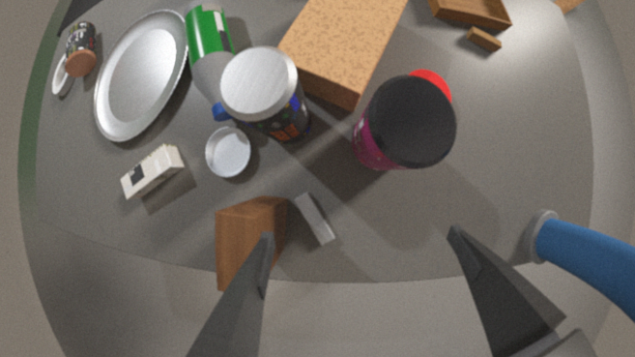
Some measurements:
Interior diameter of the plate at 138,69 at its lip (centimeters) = 23 centimeters
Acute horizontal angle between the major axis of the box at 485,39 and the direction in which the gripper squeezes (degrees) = 13 degrees
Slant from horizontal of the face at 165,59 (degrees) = 0 degrees
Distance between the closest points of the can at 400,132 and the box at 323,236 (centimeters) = 7 centimeters
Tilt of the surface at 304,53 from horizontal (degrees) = 0 degrees
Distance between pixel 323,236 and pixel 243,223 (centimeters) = 12 centimeters
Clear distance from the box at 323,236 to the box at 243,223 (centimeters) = 1 centimeter
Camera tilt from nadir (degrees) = 3 degrees
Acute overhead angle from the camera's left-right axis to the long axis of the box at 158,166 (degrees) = 26 degrees
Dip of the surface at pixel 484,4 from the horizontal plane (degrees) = 0 degrees
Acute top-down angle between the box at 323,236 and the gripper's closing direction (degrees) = 60 degrees
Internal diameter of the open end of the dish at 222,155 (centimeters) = 6 centimeters
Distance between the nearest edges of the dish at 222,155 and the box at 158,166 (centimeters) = 4 centimeters
